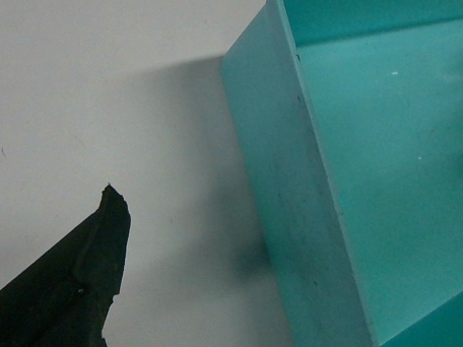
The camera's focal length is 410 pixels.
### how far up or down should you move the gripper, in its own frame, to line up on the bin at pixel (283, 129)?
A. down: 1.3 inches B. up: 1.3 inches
A

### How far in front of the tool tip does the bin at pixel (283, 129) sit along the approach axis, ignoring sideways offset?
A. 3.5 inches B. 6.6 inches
A

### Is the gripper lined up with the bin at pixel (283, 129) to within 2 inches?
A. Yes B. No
A

